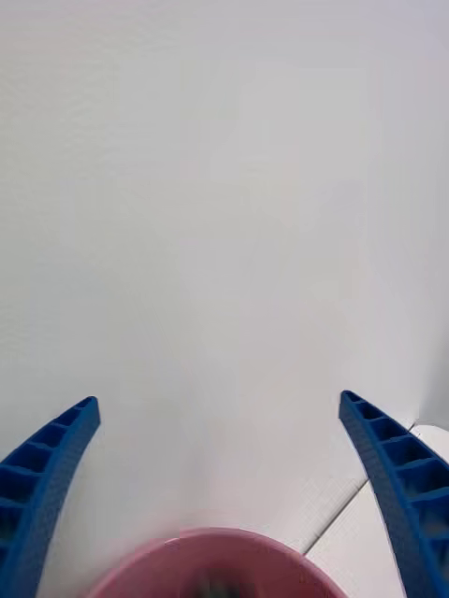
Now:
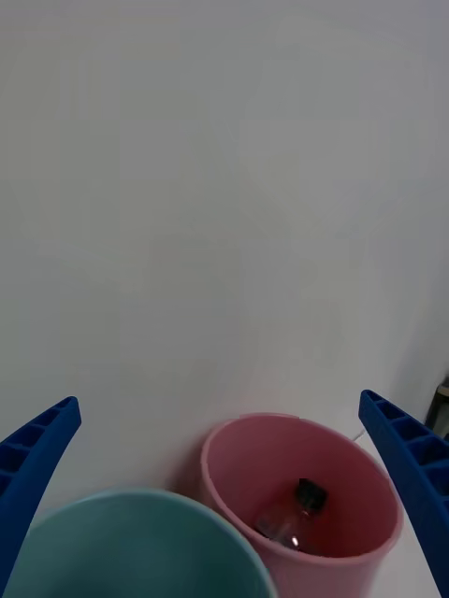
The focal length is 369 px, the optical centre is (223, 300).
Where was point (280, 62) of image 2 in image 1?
out of view
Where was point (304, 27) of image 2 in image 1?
out of view
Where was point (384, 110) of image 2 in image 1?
out of view
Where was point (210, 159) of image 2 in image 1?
out of view
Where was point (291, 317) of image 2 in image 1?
[221, 372]
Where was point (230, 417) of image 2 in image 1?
[130, 555]
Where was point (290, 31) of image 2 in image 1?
out of view
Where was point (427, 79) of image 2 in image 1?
out of view
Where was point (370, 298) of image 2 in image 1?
[382, 294]
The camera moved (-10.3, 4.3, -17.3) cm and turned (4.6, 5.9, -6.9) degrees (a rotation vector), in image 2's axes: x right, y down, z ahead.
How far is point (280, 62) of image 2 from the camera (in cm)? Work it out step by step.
Match in image 1: out of view, so can't triangulate
Estimated depth ≈ 27.2 cm
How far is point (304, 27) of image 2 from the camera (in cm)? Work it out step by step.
Match in image 1: out of view, so can't triangulate
Estimated depth ≈ 27.9 cm
